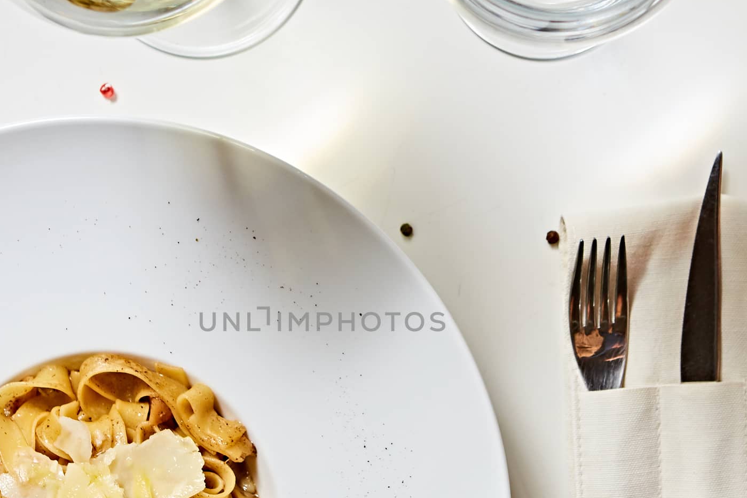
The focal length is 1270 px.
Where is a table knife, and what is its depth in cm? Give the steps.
Location: (705, 290)
Opposite edges: (698, 381), (718, 153)
Size in pixels = √((718 − 698)² + (381 − 153)²) = 229 px
Real size ≈ 8.8 cm
Depth = focal length × real size / size in pixels = 1270 × 8.8 / 229 = 48.8 cm
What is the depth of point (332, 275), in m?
0.474
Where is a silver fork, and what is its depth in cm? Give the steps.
Location: (600, 318)
Opposite edges: (596, 240), (600, 388)
Size in pixels = √((600 − 596)² + (388 − 240)²) = 148 px
Real size ≈ 5.8 cm
Depth = focal length × real size / size in pixels = 1270 × 5.8 / 148 = 49.8 cm
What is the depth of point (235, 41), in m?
0.509
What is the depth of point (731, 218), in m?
0.492
